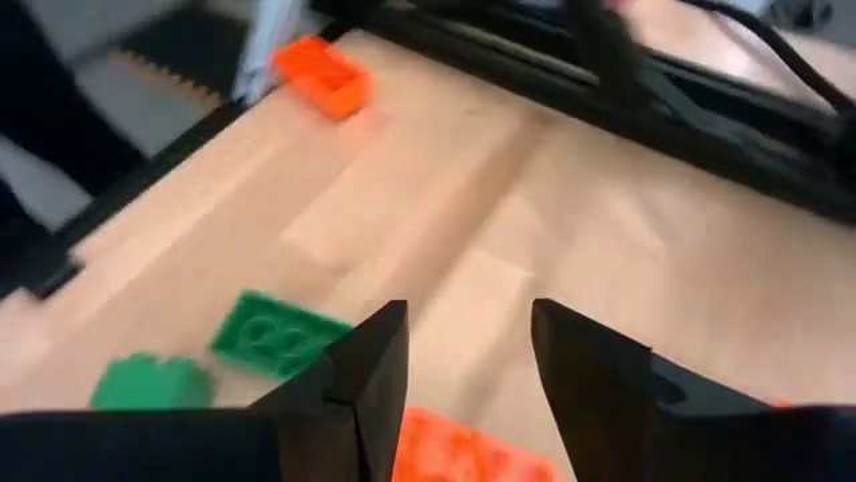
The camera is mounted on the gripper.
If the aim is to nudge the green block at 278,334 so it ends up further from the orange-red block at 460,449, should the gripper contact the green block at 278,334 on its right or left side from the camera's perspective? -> right
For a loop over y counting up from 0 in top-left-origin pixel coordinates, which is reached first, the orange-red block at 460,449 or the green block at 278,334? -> the green block
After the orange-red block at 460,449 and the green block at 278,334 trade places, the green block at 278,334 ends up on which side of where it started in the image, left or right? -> right
